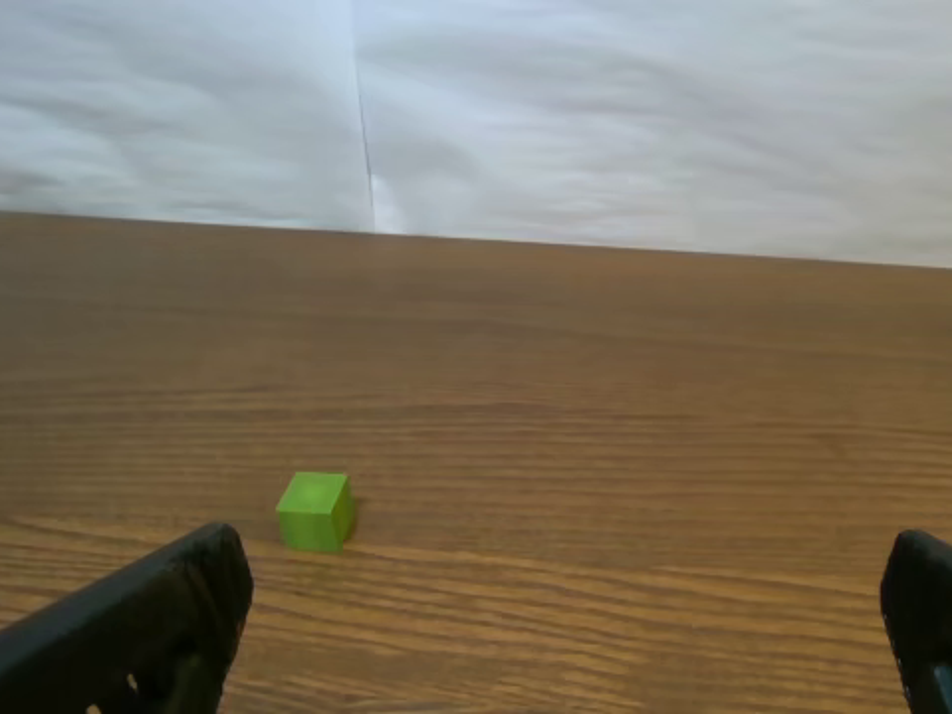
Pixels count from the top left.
**Question:** What's the along-axis gap between the gripper tips and the green cube, in cm? Digits only.
**Answer:** 16.2

**Question:** Which way is the green cube from the fingertips, left or right, and how far, in cm?
**Answer:** left by 11.9

